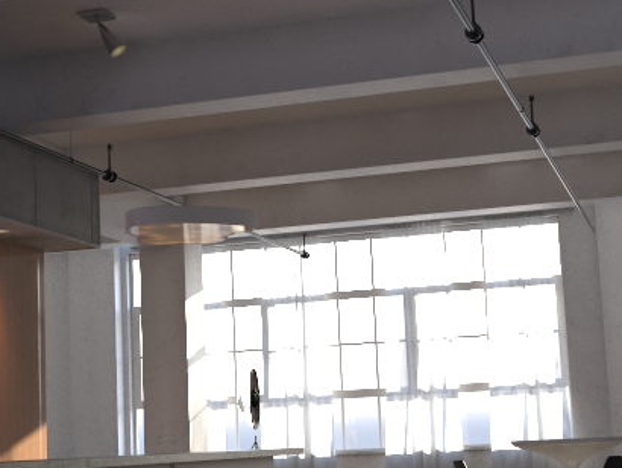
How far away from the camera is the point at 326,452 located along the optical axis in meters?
17.6

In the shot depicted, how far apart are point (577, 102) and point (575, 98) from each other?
0.05m

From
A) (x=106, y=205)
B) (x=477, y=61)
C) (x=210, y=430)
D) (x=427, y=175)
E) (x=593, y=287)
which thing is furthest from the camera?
(x=210, y=430)

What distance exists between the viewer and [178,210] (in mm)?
9997

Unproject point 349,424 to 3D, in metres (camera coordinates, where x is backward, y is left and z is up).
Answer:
(-17.91, -0.52, -2.54)

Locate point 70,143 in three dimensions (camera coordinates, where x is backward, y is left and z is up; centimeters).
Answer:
(-1304, 234, 88)

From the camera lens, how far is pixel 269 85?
31.5 feet

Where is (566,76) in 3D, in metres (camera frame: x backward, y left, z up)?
(-11.45, -2.16, 1.33)

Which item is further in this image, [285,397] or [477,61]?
[285,397]

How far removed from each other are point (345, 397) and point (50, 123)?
870cm

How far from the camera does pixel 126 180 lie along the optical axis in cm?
1301

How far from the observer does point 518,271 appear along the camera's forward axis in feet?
57.3

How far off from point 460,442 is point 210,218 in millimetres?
8083

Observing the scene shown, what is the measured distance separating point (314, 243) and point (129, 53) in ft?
28.0

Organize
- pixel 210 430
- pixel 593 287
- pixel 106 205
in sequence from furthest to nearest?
1. pixel 210 430
2. pixel 593 287
3. pixel 106 205

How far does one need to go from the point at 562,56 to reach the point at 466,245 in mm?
8861

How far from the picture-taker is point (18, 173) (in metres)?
10.1

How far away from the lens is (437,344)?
1760 centimetres

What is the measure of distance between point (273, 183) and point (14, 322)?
3.13 m

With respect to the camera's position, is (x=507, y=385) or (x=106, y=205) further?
(x=507, y=385)

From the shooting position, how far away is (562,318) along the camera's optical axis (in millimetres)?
17310

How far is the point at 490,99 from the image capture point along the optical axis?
12.1 metres
